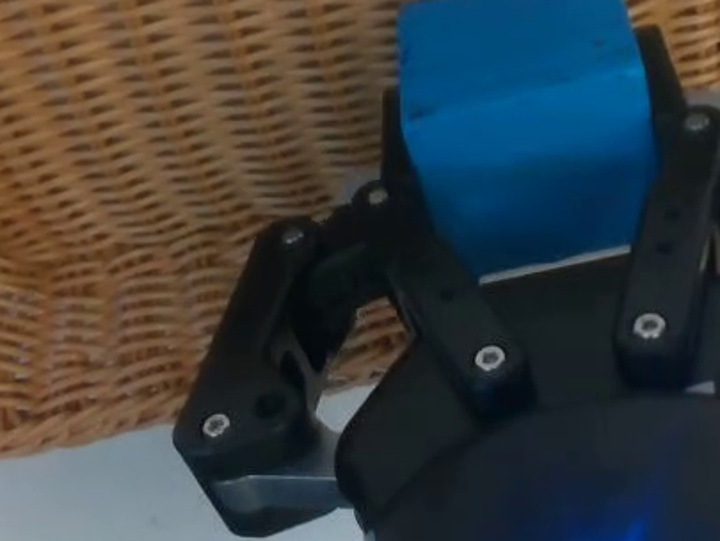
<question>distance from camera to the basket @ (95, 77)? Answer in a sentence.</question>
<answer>From the viewpoint of this photo, the basket @ (95, 77) is 31.0 centimeters away.</answer>
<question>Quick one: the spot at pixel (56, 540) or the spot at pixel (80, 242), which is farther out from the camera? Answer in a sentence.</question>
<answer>From the camera's viewpoint, the farther of the spot at pixel (80, 242) and the spot at pixel (56, 540) is the spot at pixel (56, 540).</answer>
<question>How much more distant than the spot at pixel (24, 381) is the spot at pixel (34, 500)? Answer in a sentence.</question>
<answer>The depth gap between the spot at pixel (24, 381) and the farther spot at pixel (34, 500) is 12.4 centimeters.</answer>
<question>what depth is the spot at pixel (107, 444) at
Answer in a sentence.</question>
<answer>The spot at pixel (107, 444) sits 44.2 centimeters from the camera.</answer>
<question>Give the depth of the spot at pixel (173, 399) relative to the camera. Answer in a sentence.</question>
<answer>The spot at pixel (173, 399) has a depth from the camera of 33.1 centimeters.</answer>
